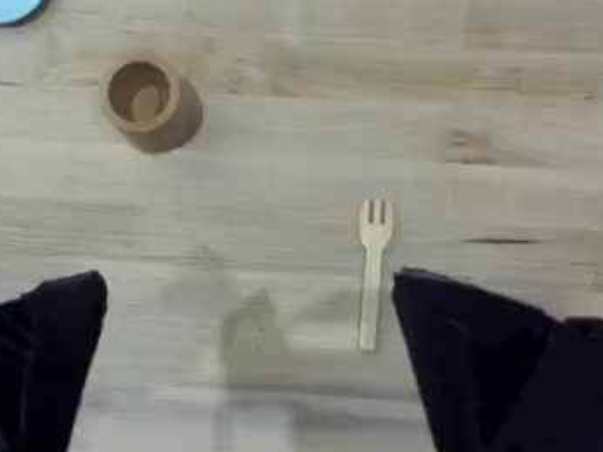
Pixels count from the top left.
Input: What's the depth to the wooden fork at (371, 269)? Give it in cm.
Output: I'd estimate 47.6cm.
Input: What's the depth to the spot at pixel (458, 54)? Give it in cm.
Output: I'd estimate 50.7cm.
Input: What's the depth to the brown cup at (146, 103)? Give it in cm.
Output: I'd estimate 46.2cm.
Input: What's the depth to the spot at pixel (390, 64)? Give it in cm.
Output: I'd estimate 50.4cm.
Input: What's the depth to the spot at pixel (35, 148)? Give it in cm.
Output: I'd estimate 48.2cm.
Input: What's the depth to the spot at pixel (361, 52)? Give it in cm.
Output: I'd estimate 50.4cm.
